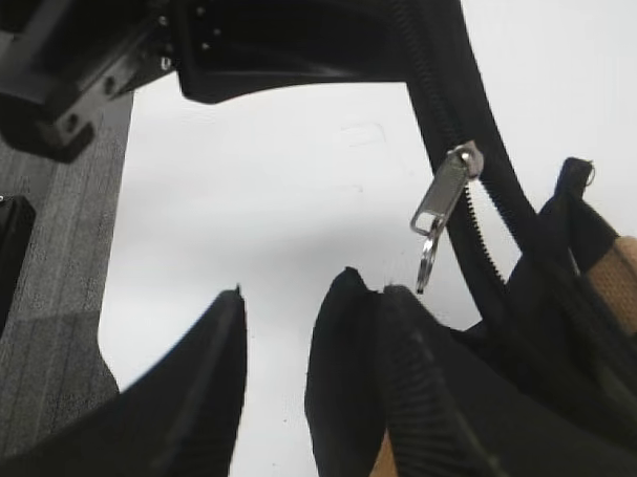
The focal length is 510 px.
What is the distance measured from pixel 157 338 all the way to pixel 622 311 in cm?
30.1

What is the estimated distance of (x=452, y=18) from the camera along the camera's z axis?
0.13 m

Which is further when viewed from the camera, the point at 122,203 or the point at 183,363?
the point at 122,203

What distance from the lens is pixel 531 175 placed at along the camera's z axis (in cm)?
40.2

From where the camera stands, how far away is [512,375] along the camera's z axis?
6.32 inches

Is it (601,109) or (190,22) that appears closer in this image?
(190,22)

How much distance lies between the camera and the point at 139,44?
0.480ft

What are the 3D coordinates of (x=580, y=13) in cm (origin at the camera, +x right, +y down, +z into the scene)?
(25.9, -22.3, 50.6)

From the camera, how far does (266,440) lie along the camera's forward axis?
1.054 feet

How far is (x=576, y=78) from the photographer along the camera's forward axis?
45.5cm

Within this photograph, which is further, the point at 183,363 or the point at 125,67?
the point at 125,67

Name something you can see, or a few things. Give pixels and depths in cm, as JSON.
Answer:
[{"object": "zipper", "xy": [442, 201], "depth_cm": 14.4}]

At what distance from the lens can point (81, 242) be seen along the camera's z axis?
1.71 meters

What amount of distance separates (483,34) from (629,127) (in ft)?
0.57

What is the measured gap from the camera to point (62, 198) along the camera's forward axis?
185.9 centimetres

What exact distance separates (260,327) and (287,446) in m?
0.08

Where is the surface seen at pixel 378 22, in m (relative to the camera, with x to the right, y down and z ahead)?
(0.017, -0.060, 0.142)

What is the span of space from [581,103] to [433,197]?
0.36 metres
